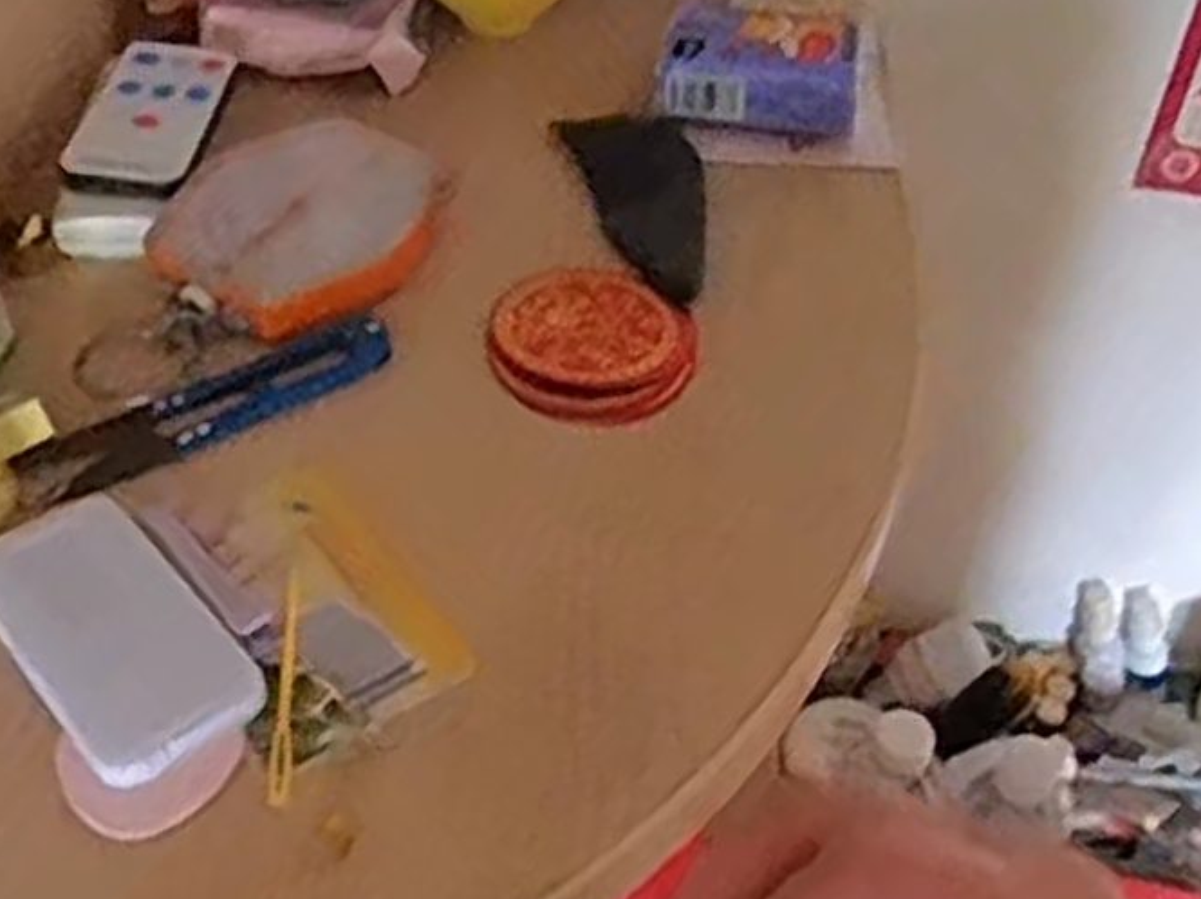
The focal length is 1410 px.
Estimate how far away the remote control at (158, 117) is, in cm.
47.8
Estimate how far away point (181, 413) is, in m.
0.395
